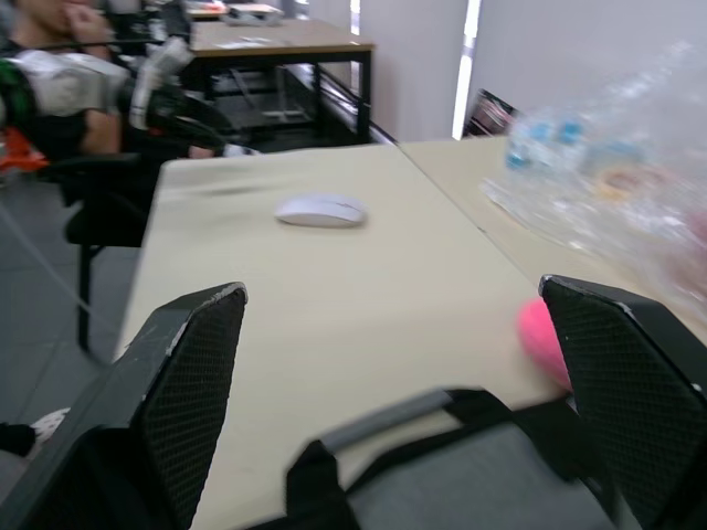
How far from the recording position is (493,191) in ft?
1.937

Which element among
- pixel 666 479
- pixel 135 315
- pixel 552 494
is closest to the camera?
pixel 666 479

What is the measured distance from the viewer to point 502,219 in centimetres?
54.3

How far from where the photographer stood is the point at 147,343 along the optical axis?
6.7cm

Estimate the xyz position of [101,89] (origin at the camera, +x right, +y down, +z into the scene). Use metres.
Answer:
(-0.289, -0.195, 0.492)

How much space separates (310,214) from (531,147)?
37.1cm

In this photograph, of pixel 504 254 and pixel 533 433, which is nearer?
pixel 533 433

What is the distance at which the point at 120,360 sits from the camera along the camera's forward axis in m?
0.064

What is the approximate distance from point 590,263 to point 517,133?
379 mm

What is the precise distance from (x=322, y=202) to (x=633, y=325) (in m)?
0.477

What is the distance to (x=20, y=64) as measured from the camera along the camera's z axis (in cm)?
43.9

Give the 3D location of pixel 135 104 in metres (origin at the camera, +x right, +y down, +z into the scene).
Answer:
(-0.251, -0.179, 0.495)

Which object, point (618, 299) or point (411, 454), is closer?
point (618, 299)

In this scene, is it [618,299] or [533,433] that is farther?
[533,433]

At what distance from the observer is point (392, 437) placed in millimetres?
279

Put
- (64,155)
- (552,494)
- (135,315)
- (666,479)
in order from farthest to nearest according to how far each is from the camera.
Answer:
(64,155), (135,315), (552,494), (666,479)

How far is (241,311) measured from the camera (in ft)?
0.340

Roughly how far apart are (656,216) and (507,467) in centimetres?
32.8

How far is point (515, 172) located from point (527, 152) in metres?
0.058

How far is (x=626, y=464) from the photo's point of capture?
2.87 inches

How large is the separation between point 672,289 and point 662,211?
76 millimetres

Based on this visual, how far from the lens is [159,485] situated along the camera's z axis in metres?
0.061

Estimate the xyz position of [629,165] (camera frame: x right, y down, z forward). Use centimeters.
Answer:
(37.1, -12.9, 58.3)
